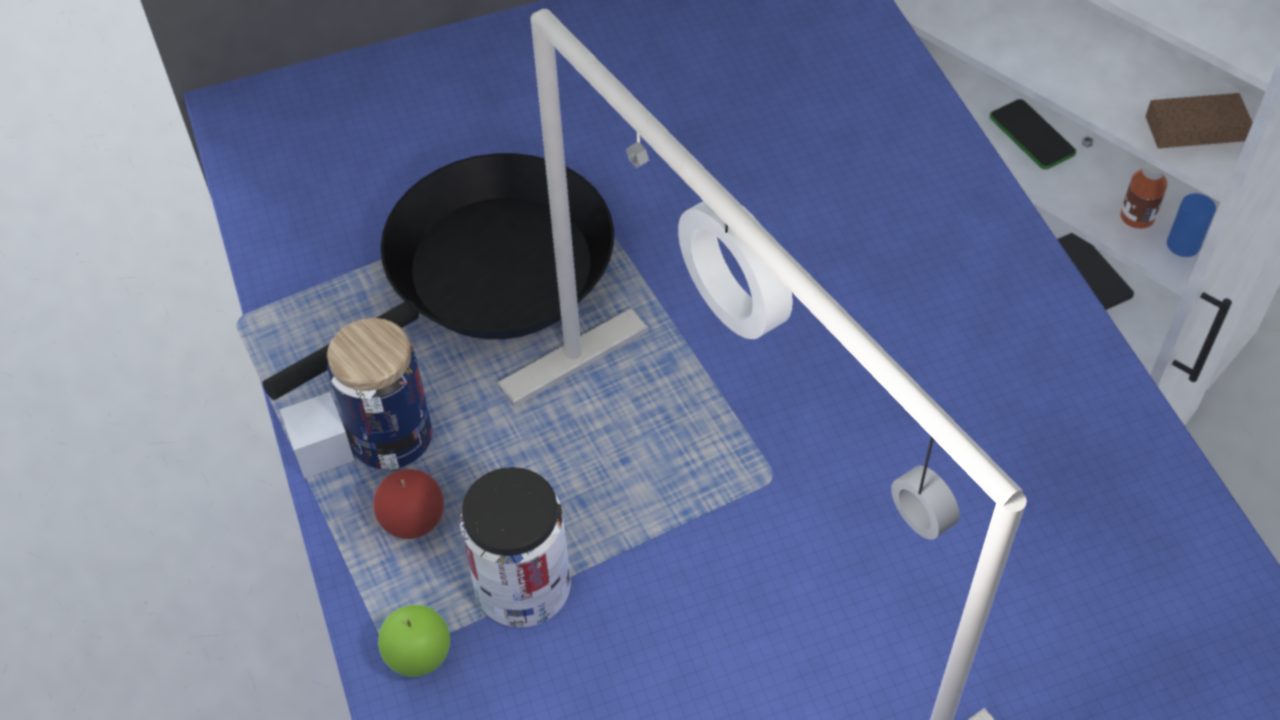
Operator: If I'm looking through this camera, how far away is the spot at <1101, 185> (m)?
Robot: 2.48
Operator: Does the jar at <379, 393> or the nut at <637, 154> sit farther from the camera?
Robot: jar
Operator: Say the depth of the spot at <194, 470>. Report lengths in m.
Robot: 2.47
